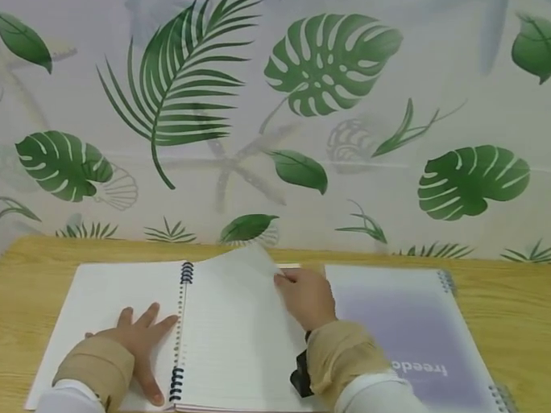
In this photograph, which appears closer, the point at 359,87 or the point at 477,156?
the point at 359,87

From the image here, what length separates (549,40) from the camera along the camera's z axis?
50.2cm

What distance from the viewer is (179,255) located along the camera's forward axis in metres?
0.72

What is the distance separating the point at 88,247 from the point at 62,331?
19.8 centimetres

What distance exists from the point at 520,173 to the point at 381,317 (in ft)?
0.94

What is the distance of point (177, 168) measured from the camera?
1.954 feet

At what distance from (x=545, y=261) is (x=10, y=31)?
34.08 inches

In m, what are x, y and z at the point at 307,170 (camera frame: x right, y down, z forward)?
(0.043, -0.056, 0.598)

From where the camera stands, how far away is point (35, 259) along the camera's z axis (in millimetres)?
655

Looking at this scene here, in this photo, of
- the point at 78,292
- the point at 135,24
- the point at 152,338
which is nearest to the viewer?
the point at 135,24

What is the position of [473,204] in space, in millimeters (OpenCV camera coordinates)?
(286, -4, 667)

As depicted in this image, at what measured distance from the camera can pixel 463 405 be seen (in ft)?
1.71

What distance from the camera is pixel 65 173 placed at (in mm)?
603

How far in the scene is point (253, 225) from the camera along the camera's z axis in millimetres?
681

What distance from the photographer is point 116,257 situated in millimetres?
683

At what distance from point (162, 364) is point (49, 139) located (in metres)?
0.38

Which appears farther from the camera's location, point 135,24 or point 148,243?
point 148,243

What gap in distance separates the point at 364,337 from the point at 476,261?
0.39 m

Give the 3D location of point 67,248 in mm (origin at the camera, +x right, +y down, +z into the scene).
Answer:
(-362, 82, 685)

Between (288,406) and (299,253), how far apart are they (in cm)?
28.9

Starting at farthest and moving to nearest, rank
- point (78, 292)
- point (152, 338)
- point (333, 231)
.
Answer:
point (333, 231), point (78, 292), point (152, 338)

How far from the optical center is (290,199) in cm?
64.4

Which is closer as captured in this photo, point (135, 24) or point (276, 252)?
point (135, 24)
